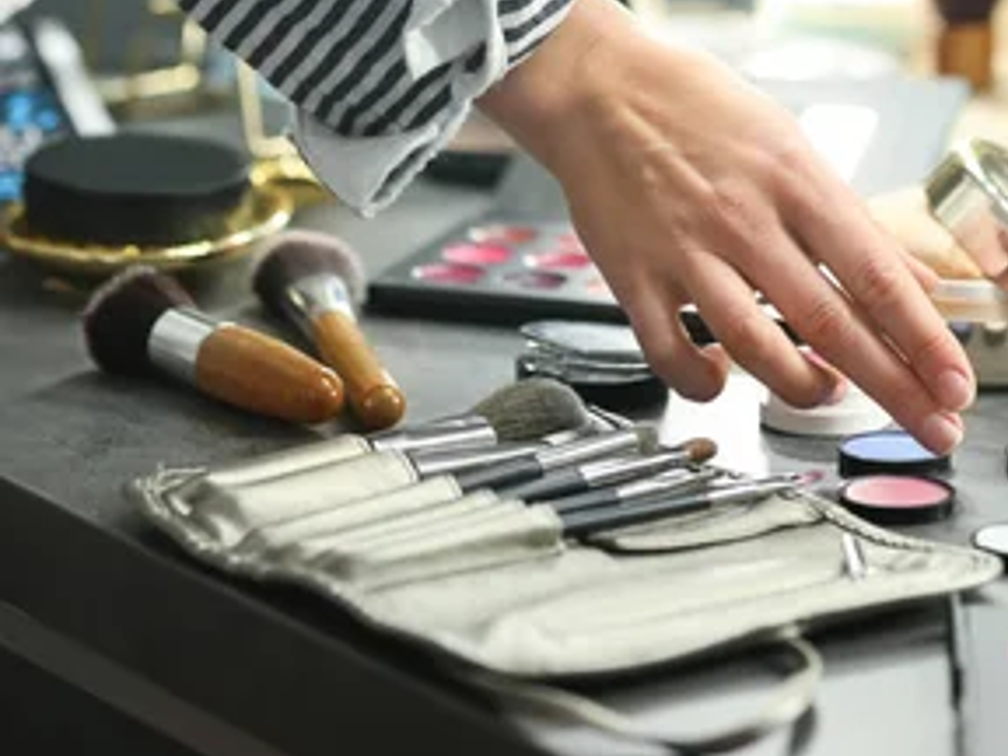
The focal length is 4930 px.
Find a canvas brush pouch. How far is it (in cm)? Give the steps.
Location: (558, 582)
Edges: (138, 505), (985, 582)
Apparent span = √((985 - 138)² + (582 - 505)²) = 850 px
Actual span ≈ 21.0 cm
Depth = focal length · actual span / apparent span = 4930 · 21.0 / 850 = 121.8 cm
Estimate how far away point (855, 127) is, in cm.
163.4
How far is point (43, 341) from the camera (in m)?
1.47
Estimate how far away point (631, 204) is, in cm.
123.9
